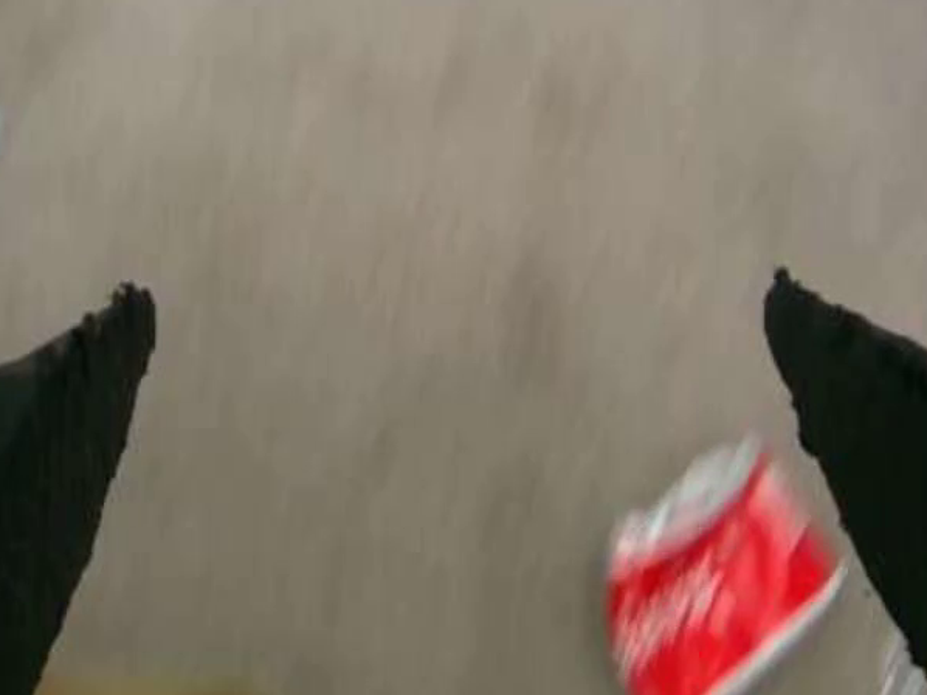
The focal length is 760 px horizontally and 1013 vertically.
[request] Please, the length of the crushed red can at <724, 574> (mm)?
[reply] about 148 mm
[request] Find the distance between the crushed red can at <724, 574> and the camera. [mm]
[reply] about 470 mm
